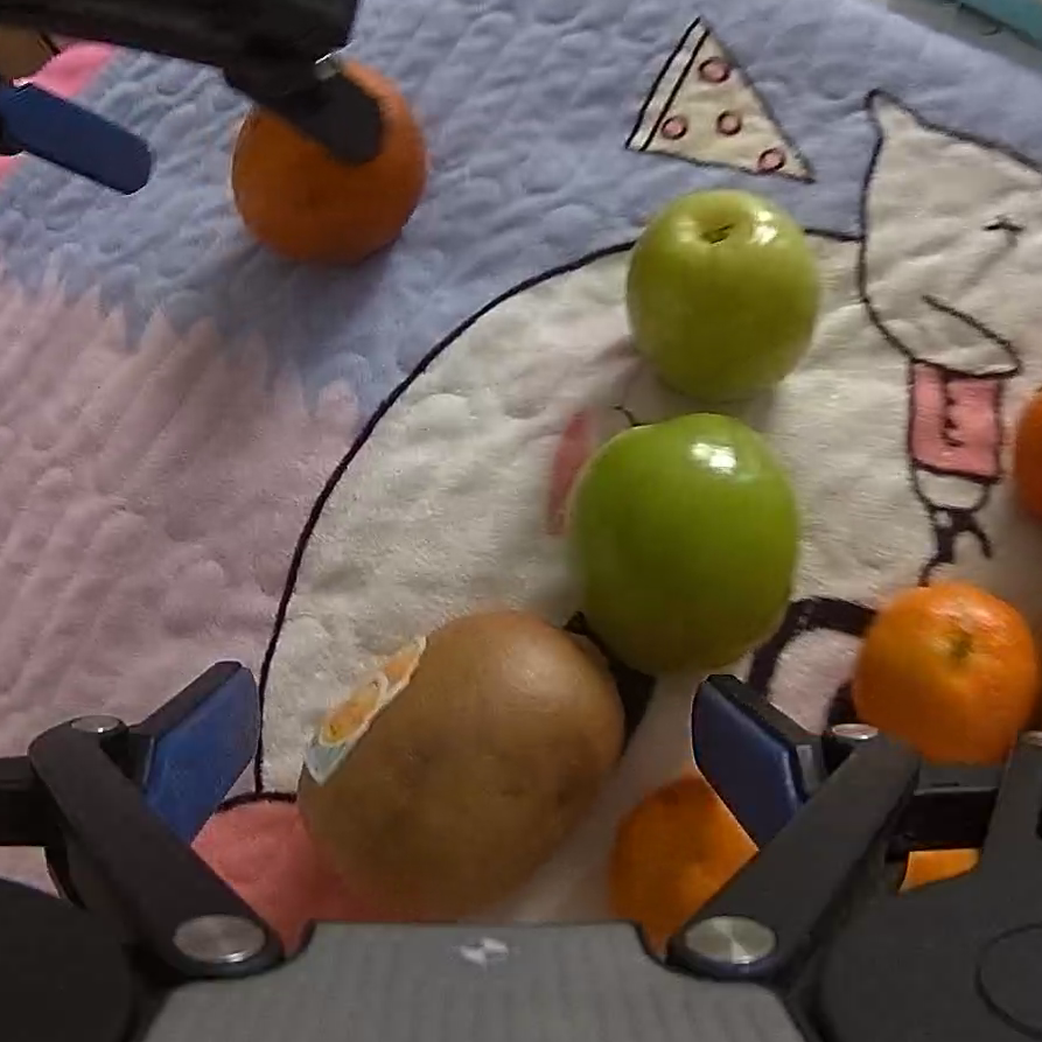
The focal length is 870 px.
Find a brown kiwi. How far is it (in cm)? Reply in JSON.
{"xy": [466, 763], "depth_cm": 14.4}
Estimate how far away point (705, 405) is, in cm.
20.4
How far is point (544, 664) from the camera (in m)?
0.152
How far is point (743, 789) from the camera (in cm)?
10.8
